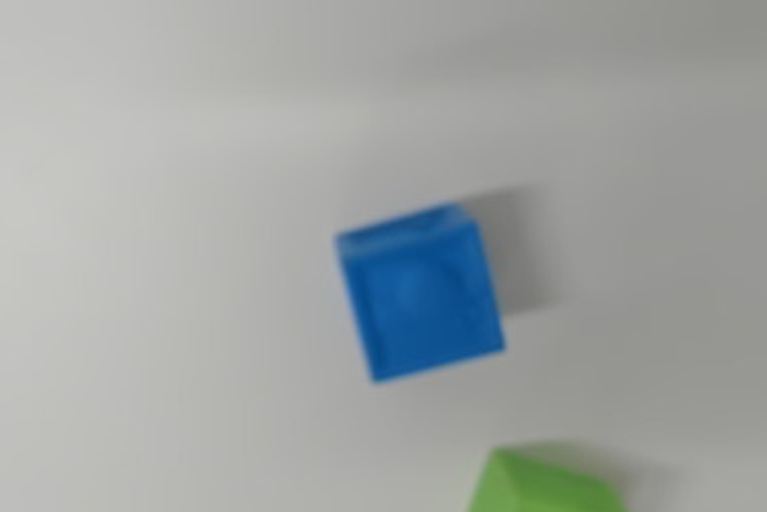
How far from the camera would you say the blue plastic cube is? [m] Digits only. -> 0.399
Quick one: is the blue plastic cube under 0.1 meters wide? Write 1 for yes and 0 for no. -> 1
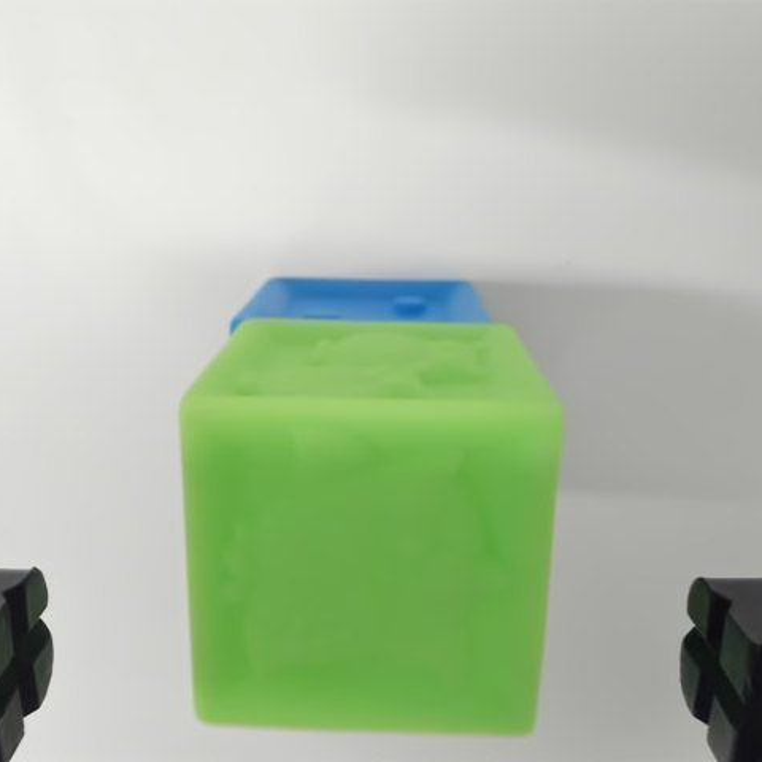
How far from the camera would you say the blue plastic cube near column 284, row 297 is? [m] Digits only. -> 0.190
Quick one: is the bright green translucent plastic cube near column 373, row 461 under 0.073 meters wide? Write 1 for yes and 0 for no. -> 1
